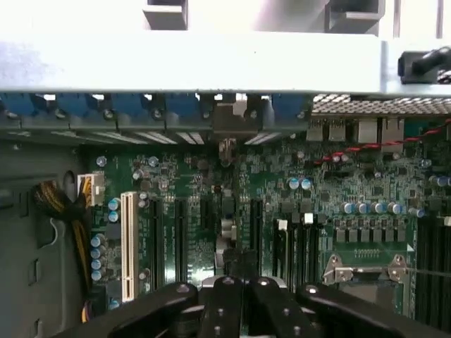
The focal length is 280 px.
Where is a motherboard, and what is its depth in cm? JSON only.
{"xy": [318, 210], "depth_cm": 23.1}
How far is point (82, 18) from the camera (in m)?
0.235
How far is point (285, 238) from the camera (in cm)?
20.6
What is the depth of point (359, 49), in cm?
7.9
